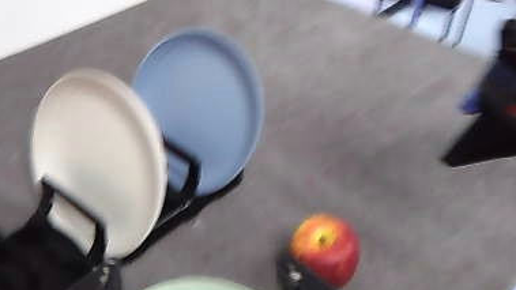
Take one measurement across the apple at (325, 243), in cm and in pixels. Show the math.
True size ≈ 7.0 cm
Endpoints: (300, 225), (356, 266)
Size in pixels = √((356 - 300)² + (266 - 225)²) = 69 px
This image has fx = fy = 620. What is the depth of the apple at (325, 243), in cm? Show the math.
Distance = focal length × true size / size in pixels = 620 × 7.0 / 69 = 62.9 cm
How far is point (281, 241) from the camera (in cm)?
70.6
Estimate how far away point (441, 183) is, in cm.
78.0
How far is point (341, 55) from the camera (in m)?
1.013
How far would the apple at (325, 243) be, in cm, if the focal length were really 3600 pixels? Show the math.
Distance = focal length × true size / size in pixels = 3600 × 7.0 / 69 = 365.2 cm
